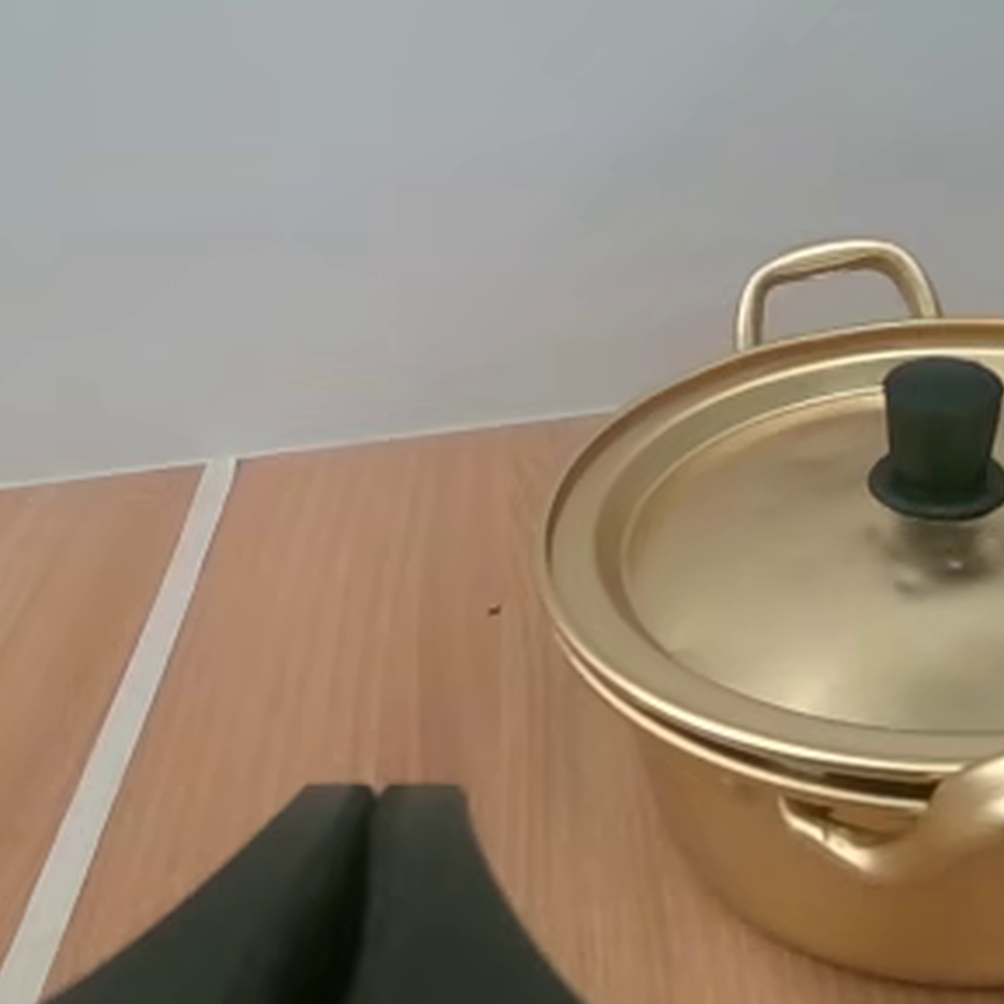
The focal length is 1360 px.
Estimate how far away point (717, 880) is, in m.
0.28
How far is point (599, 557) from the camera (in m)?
0.28
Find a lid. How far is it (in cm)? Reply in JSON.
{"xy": [904, 550], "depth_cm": 25.9}
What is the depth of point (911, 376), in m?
0.27
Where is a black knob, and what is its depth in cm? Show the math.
Position in the image: (936, 470)
Opposite edges: (939, 359), (939, 519)
Size in the image = 519 − 359 = 160 px
Real size ≈ 3.1 cm
Distance from the camera = focal length × real size ÷ size in the image = 1360 × 3.1 ÷ 160 = 26.4 cm
